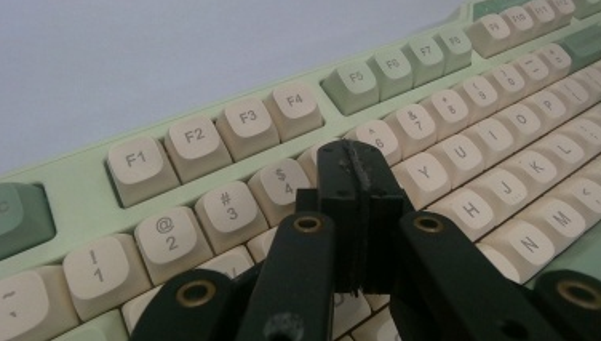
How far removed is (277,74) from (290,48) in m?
0.02

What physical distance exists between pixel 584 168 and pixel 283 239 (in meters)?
0.14

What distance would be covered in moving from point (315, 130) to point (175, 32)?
12.2 centimetres

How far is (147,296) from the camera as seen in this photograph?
0.09 meters

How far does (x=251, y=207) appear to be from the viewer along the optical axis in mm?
106

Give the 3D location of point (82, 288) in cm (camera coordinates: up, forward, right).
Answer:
(-3.0, 8.9, -5.5)

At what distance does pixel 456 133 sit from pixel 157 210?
11.5cm

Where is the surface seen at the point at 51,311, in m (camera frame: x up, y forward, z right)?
(-0.034, 0.086, -0.061)

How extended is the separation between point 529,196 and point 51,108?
20.7 cm

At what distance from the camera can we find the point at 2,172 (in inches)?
5.64

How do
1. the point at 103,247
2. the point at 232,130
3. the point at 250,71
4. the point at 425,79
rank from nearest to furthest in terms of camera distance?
the point at 103,247 → the point at 232,130 → the point at 425,79 → the point at 250,71

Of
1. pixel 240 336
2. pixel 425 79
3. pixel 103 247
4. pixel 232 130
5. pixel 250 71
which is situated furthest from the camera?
pixel 250 71

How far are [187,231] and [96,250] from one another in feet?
0.08

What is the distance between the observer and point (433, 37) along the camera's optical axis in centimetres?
15.7

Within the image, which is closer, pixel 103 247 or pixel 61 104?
pixel 103 247

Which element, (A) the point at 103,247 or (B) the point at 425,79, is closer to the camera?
(A) the point at 103,247

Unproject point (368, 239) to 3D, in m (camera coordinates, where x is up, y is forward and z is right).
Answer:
(-0.015, 0.078, 0.015)

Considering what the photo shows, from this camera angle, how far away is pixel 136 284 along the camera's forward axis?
0.09 m

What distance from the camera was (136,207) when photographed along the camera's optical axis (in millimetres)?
109

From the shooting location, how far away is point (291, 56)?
198 millimetres

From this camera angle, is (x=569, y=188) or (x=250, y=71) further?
(x=250, y=71)

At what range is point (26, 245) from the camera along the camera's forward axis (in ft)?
0.32

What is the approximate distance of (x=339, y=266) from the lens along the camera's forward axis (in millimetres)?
79
